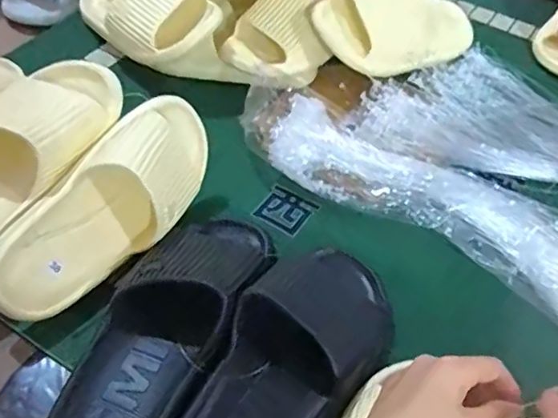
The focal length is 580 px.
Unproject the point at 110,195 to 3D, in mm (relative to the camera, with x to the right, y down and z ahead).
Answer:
(-154, -10, 528)

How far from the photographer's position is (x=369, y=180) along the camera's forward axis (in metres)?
0.62

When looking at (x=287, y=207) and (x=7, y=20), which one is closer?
(x=287, y=207)

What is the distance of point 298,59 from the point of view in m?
0.72

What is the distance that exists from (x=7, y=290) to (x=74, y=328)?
0.228ft

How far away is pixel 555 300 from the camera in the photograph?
525mm

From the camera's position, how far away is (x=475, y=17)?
0.92m

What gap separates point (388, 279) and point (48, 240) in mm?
381

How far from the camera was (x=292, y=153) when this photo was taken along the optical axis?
2.017ft

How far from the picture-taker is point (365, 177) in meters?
0.62

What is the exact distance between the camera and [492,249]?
0.57 metres

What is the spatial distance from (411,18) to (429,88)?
8.9cm

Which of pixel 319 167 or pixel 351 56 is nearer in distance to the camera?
pixel 319 167

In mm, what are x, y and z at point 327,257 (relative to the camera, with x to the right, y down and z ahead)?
(46, 48, 546)

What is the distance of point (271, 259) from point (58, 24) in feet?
1.75

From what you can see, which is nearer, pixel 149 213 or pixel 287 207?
pixel 149 213

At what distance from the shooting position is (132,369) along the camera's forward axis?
448mm

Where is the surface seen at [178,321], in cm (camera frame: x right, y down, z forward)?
(-8.1, 9.2, 45.8)

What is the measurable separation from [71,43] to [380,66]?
1.434 feet

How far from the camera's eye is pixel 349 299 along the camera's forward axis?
0.49 metres

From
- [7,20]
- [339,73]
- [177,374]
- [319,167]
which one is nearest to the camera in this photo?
[177,374]

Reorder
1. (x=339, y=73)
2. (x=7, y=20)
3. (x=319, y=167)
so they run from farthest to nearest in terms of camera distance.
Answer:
(x=7, y=20)
(x=339, y=73)
(x=319, y=167)

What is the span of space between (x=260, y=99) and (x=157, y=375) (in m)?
0.32
